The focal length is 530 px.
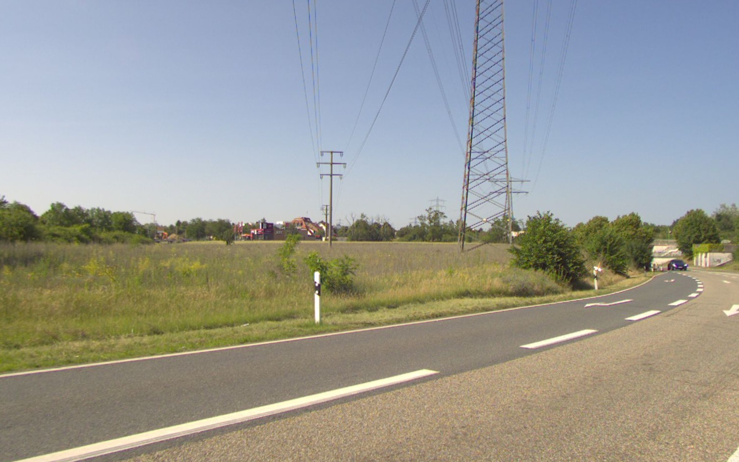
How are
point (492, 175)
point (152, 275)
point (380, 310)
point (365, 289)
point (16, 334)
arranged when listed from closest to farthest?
point (16, 334) → point (380, 310) → point (365, 289) → point (152, 275) → point (492, 175)

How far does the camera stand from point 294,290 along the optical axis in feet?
54.5

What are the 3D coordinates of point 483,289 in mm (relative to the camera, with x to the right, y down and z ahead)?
(4208, 2089, 19717)

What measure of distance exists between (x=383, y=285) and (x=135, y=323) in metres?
10.3

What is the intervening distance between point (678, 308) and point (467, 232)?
54.9m

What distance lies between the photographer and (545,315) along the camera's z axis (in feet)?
45.4

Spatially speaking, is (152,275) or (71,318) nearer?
(71,318)

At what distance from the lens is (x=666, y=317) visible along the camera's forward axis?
13.6 m

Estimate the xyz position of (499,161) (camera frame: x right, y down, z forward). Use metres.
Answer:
(16.67, -8.58, 69.32)

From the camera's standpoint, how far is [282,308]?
1297cm

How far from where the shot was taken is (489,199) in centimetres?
6968

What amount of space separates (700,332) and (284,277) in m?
12.9

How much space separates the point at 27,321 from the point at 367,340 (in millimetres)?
6243

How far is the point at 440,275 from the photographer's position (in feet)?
77.1

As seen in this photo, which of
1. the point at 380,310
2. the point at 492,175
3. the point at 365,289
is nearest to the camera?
the point at 380,310

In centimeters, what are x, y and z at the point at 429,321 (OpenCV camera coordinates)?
(137, 201, 1216)

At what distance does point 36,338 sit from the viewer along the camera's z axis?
8486 millimetres

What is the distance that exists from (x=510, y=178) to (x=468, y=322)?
55.8 metres

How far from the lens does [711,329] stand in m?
11.3

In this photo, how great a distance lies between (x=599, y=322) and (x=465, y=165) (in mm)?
54153

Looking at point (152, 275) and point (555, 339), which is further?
point (152, 275)

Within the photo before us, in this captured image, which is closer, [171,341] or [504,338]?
[171,341]

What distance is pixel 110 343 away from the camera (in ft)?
27.5
